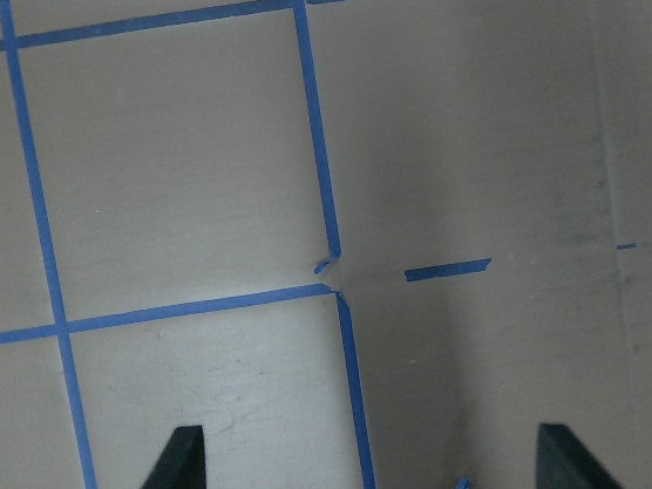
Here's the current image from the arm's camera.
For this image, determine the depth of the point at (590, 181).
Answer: 461 mm.
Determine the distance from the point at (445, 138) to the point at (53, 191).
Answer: 338 mm.
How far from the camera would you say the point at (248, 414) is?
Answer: 483 mm.
